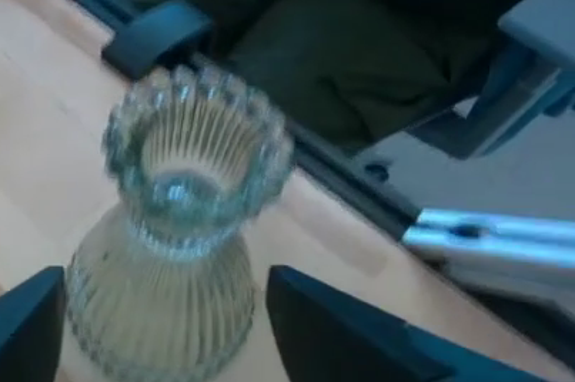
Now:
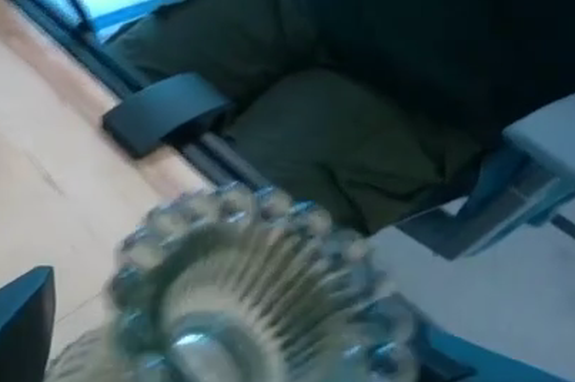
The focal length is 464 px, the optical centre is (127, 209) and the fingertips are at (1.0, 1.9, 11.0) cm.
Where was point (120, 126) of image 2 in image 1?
[116, 55]
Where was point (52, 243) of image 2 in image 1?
[72, 161]
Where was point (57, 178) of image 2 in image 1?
[70, 108]
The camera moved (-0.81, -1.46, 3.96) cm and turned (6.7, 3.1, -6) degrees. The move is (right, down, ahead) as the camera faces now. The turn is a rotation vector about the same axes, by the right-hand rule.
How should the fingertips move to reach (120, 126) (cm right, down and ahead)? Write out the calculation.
Same point in image 1: (116, 55)
Lens distortion: small, but the point shifts too little to triangulate reliably
Depth ≈ 21.5 cm
Right of the camera = (x - centre x) * depth / focal length = (120 - 127) * 21.5 / 464 = -0.3 cm
Down from the camera = (y - centre y) * depth / focal length = (126 - 209) * 21.5 / 464 = -3.8 cm
From the fingertips = (right, down, depth) - fingertips = (-0.3, -3.8, 21.5) - (1.0, 1.9, 11.0) = (-1.3, -5.7, 10.5) cm
Would closing now pinch that exact spot? no
